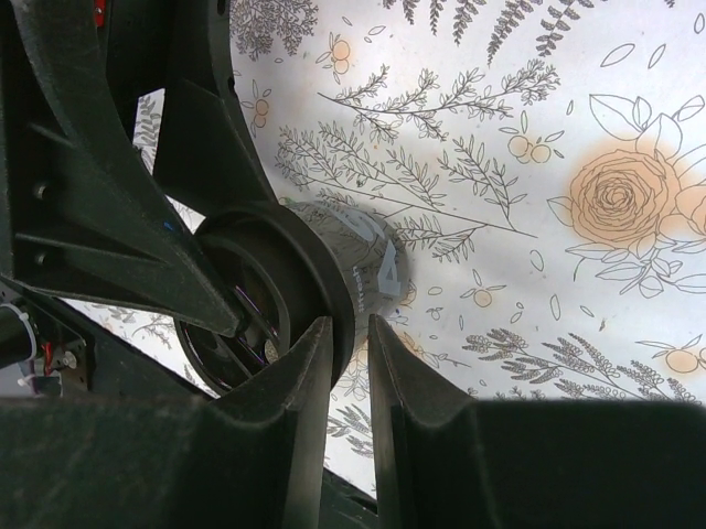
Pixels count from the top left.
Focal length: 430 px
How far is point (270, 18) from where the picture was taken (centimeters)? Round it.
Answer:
24
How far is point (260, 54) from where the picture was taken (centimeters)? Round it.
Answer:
25
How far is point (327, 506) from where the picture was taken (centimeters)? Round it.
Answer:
32
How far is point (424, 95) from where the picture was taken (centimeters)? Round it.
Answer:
21
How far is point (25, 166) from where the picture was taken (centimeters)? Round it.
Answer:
13
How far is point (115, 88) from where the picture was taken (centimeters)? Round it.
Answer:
16
